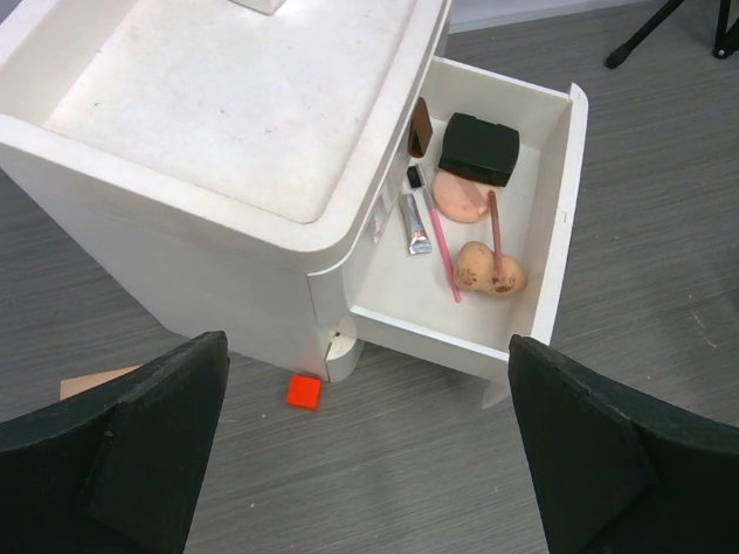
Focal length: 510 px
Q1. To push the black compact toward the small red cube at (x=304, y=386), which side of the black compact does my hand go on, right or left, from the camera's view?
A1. right

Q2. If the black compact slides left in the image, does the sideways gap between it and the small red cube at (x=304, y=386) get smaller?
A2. yes

